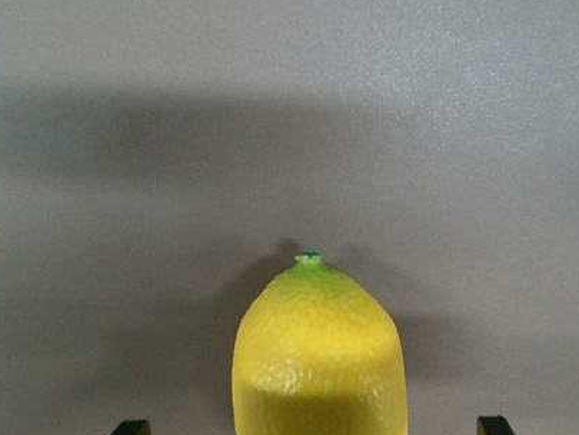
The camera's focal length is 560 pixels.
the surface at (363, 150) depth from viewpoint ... 8.1 in
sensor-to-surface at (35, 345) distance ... 9.1 in
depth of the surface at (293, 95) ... 8.0 in
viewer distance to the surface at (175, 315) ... 8.8 in
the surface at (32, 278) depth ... 8.9 in
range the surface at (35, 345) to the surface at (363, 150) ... 6.0 in
